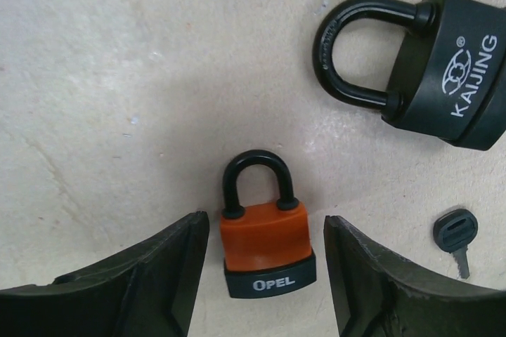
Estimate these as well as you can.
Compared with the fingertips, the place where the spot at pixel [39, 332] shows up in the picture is lower.
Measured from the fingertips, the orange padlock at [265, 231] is 11 mm away.
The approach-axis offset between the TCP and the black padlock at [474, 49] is 28 mm.
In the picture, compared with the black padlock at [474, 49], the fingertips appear lower.
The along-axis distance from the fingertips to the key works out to 13 mm.
